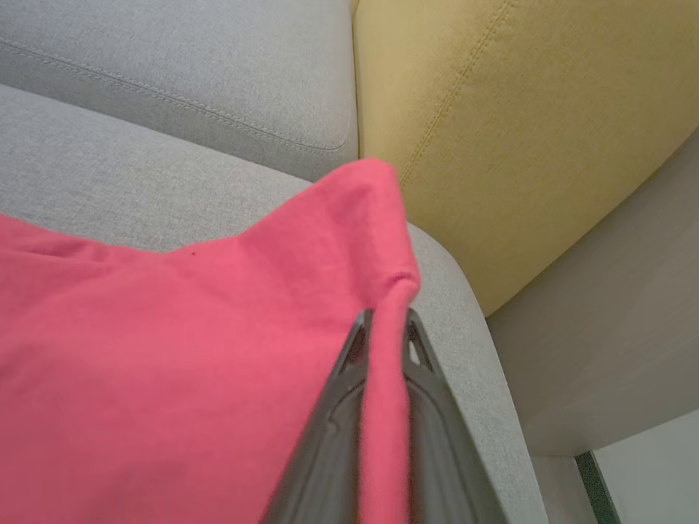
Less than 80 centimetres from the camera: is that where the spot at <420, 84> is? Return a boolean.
true
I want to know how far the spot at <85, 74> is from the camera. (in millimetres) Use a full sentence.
Looking through the camera, the spot at <85, 74> is about 379 millimetres away.
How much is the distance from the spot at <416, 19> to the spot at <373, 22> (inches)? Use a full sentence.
Between the spot at <416, 19> and the spot at <373, 22>, the distance is 13.2 inches.
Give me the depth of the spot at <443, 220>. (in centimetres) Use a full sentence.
From the viewpoint of this photo, the spot at <443, 220> is 45.0 centimetres away.
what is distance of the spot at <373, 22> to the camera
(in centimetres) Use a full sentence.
The camera is separated from the spot at <373, 22> by 75.6 centimetres.
